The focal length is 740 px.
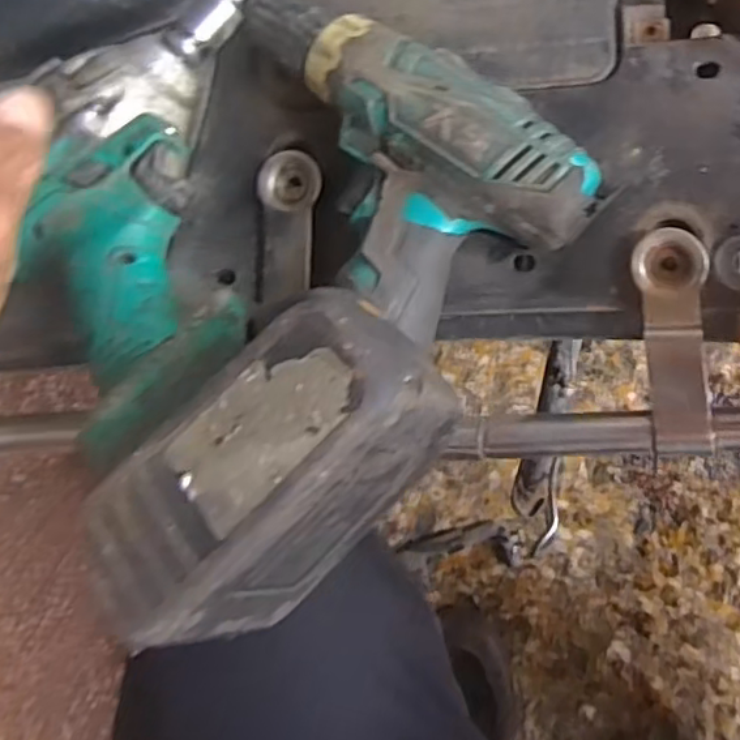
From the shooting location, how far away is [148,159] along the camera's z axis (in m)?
0.343

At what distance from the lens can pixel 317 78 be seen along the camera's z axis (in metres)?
0.335

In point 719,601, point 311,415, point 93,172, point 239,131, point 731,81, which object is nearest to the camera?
point 311,415

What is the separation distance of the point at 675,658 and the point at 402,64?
56.5 cm

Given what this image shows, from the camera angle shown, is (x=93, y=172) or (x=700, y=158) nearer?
(x=700, y=158)

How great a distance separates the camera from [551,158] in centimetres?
29.1

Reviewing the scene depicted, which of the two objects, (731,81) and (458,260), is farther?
(458,260)

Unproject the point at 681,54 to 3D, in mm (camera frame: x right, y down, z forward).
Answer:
(143, -144, 302)

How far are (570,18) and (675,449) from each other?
0.684 feet

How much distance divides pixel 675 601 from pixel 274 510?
523mm

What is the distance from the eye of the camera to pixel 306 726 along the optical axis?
0.398m

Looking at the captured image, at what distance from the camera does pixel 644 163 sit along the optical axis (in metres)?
0.314

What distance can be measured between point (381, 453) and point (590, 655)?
49.9 centimetres

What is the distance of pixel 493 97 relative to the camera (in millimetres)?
301

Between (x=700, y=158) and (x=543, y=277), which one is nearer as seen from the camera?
(x=700, y=158)

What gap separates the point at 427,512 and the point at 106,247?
443 mm

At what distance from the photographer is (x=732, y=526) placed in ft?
2.080

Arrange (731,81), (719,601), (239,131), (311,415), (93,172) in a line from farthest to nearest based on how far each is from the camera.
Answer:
(719,601), (239,131), (93,172), (731,81), (311,415)

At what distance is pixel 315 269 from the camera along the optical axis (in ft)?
1.266

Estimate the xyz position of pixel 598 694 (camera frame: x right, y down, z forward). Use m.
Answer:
(0.201, 0.267, 0.677)

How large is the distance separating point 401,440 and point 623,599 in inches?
19.02

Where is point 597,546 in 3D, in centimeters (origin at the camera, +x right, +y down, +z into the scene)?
(20.2, 14.9, 66.8)

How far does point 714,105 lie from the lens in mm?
297
